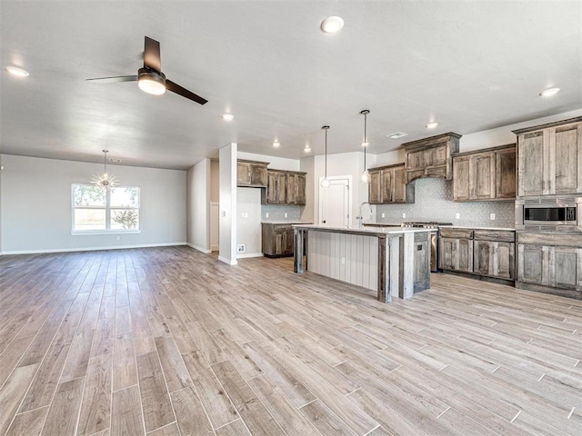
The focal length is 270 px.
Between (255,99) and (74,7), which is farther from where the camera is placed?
(255,99)

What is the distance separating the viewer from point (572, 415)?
1610 millimetres

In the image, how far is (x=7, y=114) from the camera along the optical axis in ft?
14.2

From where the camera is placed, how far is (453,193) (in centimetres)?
546

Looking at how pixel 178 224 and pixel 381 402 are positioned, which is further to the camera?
pixel 178 224

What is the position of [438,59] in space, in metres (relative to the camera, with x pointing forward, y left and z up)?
(2.77, -1.52, 1.63)

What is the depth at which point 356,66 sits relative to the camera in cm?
292

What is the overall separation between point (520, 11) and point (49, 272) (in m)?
7.84

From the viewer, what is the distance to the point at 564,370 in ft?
6.79

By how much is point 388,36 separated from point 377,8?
0.39m

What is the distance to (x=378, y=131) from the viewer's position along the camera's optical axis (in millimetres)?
5297

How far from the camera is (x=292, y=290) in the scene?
4176mm

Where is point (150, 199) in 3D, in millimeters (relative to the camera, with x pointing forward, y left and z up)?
(9438, 4924, 653)

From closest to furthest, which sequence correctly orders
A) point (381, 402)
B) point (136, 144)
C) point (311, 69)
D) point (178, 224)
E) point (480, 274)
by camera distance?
point (381, 402) < point (311, 69) < point (480, 274) < point (136, 144) < point (178, 224)

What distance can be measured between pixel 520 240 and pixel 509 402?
350 centimetres

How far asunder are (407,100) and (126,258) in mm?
7354

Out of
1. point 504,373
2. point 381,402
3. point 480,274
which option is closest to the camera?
point 381,402

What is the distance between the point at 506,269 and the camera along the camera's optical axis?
176 inches

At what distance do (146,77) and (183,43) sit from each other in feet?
1.81

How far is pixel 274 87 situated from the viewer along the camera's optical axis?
3432 millimetres

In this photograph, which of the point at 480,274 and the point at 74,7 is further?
the point at 480,274

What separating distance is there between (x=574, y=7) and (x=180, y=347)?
14.0ft

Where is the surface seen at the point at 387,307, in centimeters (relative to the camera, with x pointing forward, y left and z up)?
(344, -124, -114)
